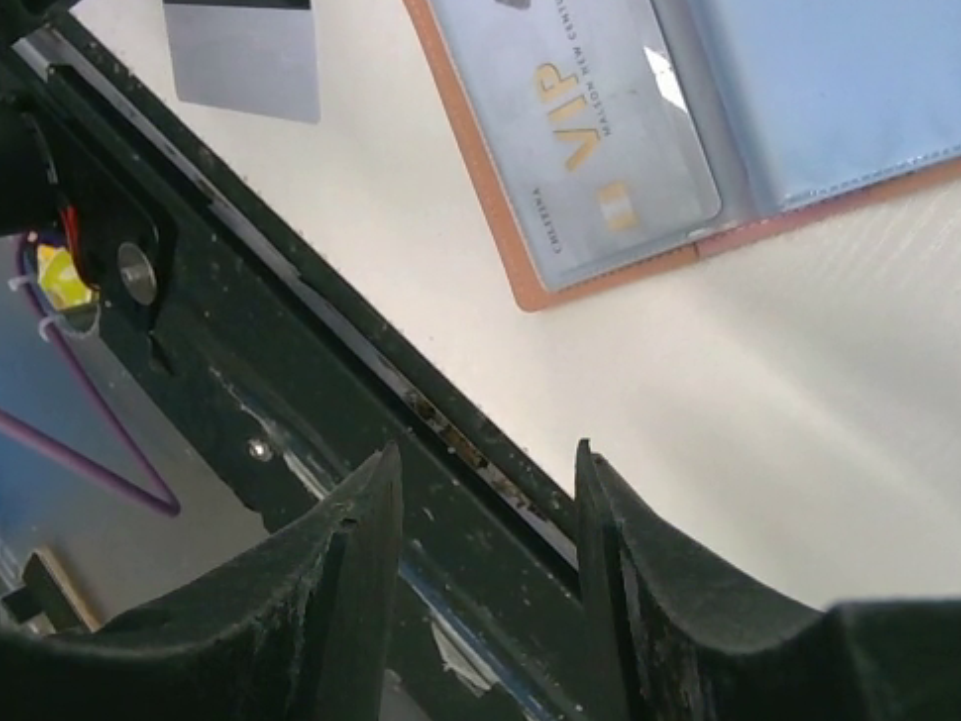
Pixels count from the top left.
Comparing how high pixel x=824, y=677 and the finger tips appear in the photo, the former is lower.
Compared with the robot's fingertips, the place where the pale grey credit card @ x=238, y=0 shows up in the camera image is higher.
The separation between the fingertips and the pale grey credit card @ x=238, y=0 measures 20.7 centimeters.
